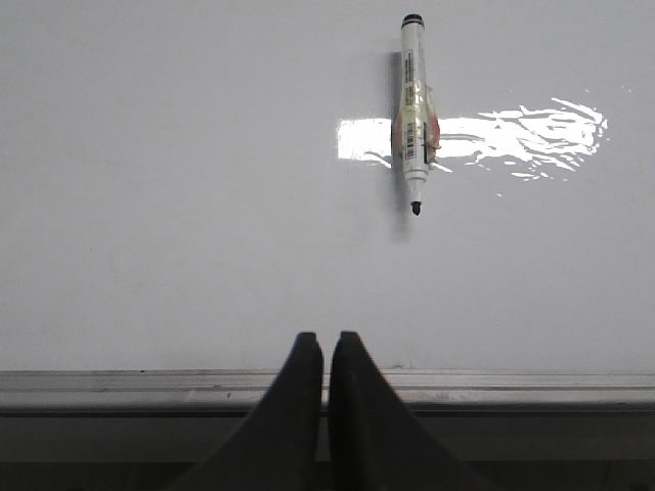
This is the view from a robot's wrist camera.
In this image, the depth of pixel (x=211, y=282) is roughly 298 mm.
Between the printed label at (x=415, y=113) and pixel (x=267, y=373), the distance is 178 mm.
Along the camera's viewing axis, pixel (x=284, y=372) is 91 mm out.
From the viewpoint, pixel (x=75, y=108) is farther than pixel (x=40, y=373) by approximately 51 mm.
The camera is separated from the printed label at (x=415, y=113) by 312 mm.
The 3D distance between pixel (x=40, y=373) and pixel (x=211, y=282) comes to 101 mm.
